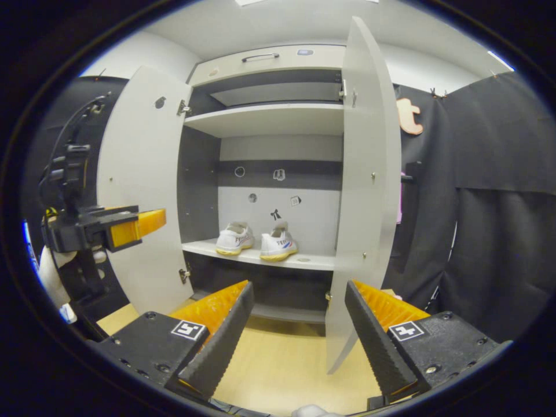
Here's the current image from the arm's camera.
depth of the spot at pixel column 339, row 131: 57.3 centimetres
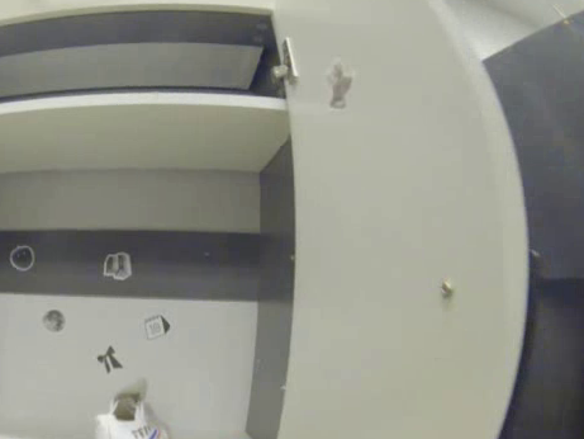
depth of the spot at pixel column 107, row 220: 60.4 centimetres
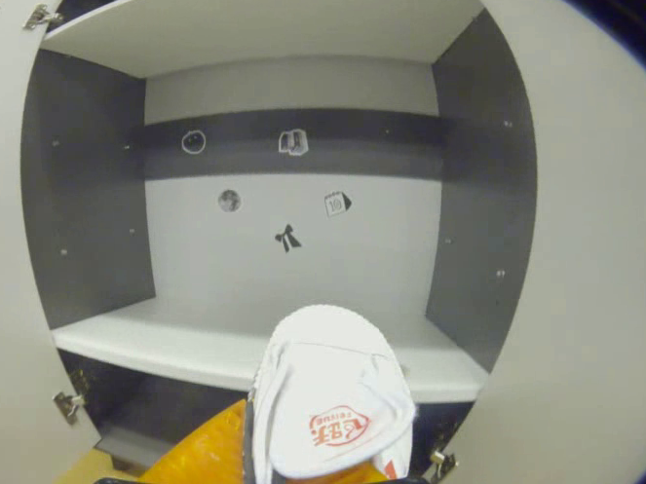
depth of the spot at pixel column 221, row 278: 51.5 centimetres
